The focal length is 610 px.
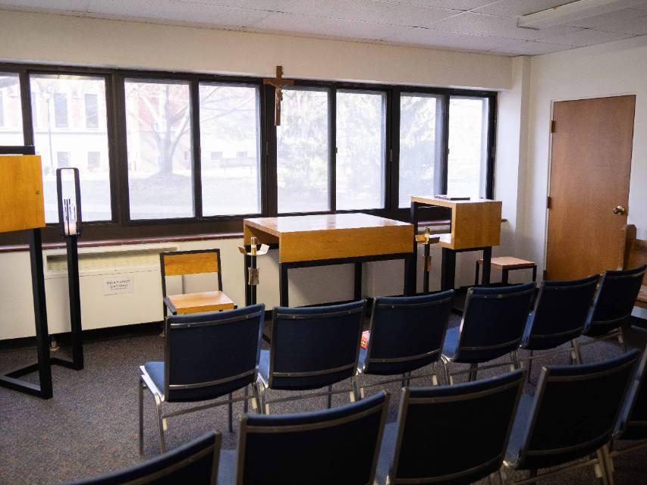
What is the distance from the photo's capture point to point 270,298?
5.75 meters

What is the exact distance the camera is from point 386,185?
653cm

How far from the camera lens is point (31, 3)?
4.38 meters

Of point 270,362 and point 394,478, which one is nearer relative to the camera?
point 394,478

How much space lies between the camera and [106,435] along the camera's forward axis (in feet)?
11.2

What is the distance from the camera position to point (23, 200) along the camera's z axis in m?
3.63

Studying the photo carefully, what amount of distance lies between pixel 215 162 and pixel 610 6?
3.48 metres

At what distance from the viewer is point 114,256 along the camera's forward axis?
5194 mm

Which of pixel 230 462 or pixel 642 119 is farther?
pixel 642 119

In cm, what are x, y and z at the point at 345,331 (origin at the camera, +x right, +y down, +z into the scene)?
(11, 44, 301)

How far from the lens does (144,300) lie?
17.1 feet

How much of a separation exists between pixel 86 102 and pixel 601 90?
476cm

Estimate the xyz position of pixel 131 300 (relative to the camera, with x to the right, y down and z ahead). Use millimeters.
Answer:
(-1631, 493, 5154)

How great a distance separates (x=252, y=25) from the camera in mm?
5125

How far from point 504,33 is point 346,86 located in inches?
62.1

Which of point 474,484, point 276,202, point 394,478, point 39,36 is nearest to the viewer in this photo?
point 394,478

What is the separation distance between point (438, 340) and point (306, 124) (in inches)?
130

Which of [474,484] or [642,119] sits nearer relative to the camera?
[474,484]

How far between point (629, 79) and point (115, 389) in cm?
513

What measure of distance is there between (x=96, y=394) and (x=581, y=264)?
4759mm

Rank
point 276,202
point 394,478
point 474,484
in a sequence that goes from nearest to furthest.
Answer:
1. point 394,478
2. point 474,484
3. point 276,202

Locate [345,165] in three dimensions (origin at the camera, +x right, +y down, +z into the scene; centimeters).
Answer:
(23, -80, 629)

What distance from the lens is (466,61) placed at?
6.44 m
